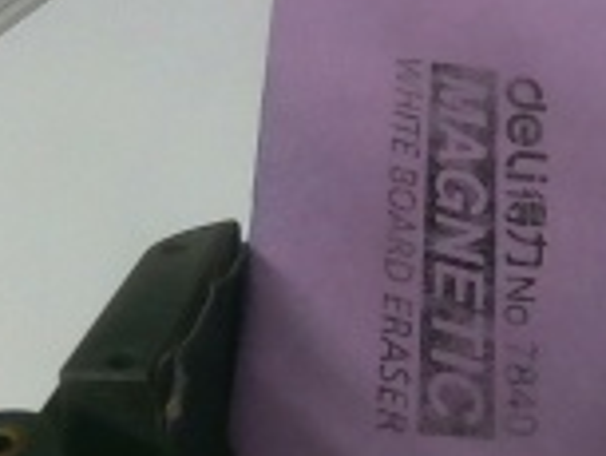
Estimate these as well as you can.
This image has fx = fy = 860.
From this vantage point, how far off is point 295,291? Give it in centimetres. Tell me briefly.
Answer:
From the lens, point 295,291 is about 9.2 centimetres away.
Which is farther from the spot the photo was taken from, point 239,53 or point 505,370? Tell me briefly.
Answer:
Between point 505,370 and point 239,53, the one that lies farther from the camera is point 239,53.
Is point 437,394 less than 6.8 centimetres from the camera? Answer yes or no.
Answer:
No.
Please report the distance between the lens and point 25,17. Give it in centimetres. Tell me briefly.
Answer:
From where the picture was taken, point 25,17 is about 31.6 centimetres away.
is point 303,17 closer than 6 centimetres to the camera
Answer yes or no.
Answer:
No.
Tell me the distance between point 295,291 and point 299,33. Give it in centimetres. Tell me briefly.
Answer:
distance from point 295,291 to point 299,33 is roughly 3.2 centimetres
